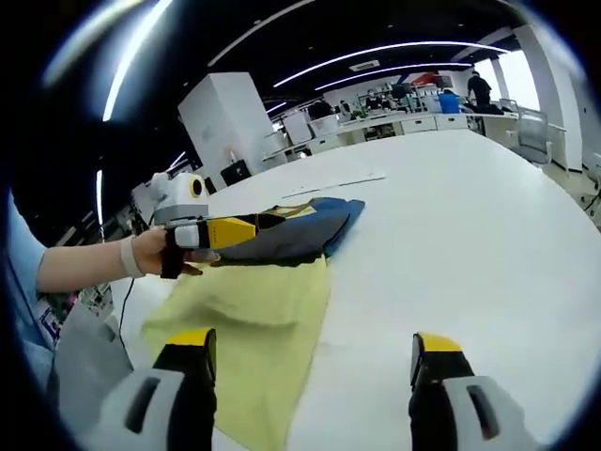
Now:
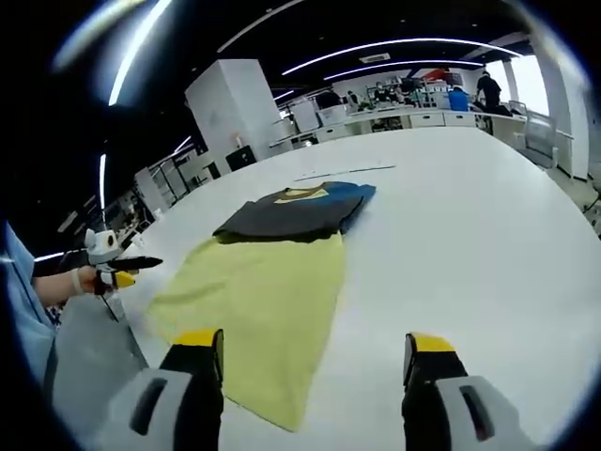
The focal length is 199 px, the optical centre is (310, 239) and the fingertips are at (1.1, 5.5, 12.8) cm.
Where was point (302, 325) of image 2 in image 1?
[284, 357]
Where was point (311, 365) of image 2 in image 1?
[292, 397]
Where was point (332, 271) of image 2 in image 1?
[316, 296]
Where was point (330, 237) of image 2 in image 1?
[314, 261]
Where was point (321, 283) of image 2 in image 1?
[305, 309]
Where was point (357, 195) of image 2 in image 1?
[344, 213]
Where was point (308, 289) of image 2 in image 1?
[290, 319]
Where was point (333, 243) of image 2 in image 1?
[318, 267]
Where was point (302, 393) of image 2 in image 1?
[285, 424]
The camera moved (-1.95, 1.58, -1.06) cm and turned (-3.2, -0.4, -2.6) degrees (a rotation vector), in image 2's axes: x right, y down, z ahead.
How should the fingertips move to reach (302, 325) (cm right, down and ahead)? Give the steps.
Match in image 1: (284, 357)
Lens distortion: too large to triangulate
Estimated depth ~ 16.9 cm
Right of the camera ~ -0.7 cm
Down from the camera ~ 7.9 cm
From the fingertips = (right, down, depth) - fingertips = (-0.7, 7.9, 16.9) - (1.1, 5.5, 12.8) = (-1.8, 2.4, 4.1) cm
Between the fingers? no
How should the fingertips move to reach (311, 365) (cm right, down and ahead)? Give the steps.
Match in image 1: (292, 397)
Lens distortion: too large to triangulate
Estimated depth ~ 13.6 cm
Right of the camera ~ 0.1 cm
Down from the camera ~ 10.0 cm
From the fingertips = (right, down, depth) - fingertips = (0.1, 10.0, 13.6) - (1.1, 5.5, 12.8) = (-1.0, 4.5, 0.8) cm
Between the fingers? no
